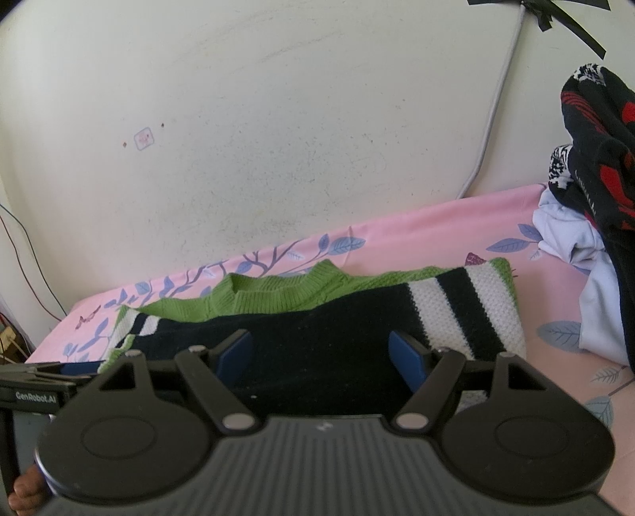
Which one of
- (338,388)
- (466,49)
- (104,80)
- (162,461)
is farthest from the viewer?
(104,80)

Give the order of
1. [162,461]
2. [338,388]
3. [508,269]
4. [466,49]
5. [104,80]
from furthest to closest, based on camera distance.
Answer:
[104,80], [466,49], [508,269], [338,388], [162,461]

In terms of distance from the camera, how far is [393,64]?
0.767ft

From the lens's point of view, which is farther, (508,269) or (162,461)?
(508,269)

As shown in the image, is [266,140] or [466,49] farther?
[266,140]

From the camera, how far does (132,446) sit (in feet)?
0.141

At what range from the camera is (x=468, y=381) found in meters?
0.080

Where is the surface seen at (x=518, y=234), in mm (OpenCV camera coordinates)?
(187, -30, 243)

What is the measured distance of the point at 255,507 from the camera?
0.035m

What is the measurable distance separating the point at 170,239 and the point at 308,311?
28.3 centimetres

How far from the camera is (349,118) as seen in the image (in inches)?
10.66

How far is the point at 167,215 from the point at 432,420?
0.402m

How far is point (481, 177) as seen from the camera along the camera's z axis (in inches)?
10.93

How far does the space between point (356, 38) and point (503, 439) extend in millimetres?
313

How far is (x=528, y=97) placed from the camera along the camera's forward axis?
0.716ft

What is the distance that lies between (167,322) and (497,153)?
15.15 inches

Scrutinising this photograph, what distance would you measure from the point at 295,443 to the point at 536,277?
8.63 inches

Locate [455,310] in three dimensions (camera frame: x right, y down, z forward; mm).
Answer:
(74, 25, 156)

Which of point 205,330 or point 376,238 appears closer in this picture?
point 205,330

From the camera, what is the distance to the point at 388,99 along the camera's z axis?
255 mm

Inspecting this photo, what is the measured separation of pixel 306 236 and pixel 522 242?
0.778ft

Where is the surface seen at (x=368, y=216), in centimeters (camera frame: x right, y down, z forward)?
(4.7, -5.5, 32.6)

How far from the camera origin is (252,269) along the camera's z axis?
1.189 ft
